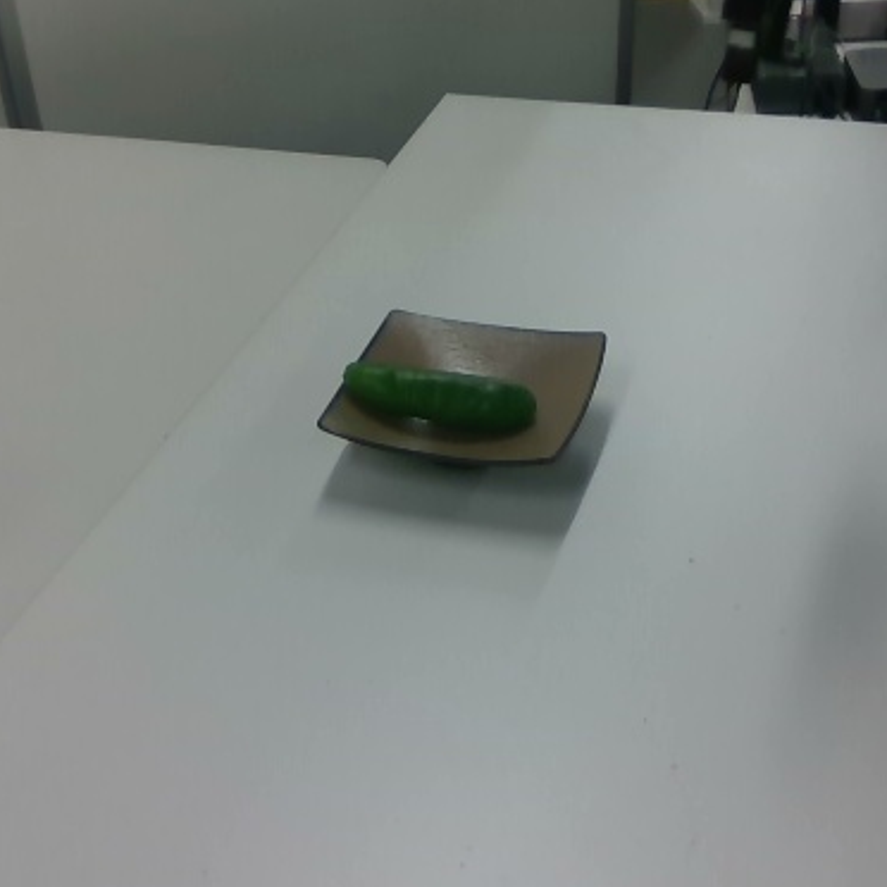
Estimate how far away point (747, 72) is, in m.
0.988
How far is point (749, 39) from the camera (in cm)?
97.1
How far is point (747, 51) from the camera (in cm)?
97.5
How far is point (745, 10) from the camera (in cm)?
94.8
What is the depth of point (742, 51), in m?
0.977
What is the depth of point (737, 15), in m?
0.950
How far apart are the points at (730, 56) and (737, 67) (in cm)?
0.9
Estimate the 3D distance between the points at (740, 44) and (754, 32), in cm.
1.2
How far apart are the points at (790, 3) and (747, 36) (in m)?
0.100
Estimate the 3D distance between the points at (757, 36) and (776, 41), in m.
0.097
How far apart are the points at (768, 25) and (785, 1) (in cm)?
2.0
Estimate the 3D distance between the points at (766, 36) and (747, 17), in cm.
12.5
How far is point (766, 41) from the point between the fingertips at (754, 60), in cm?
4.4
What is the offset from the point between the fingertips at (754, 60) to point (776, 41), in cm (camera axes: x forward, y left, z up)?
3.0, -2.4, 2.3
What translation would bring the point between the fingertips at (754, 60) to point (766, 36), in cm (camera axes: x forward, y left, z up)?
3.1, -1.7, 2.7
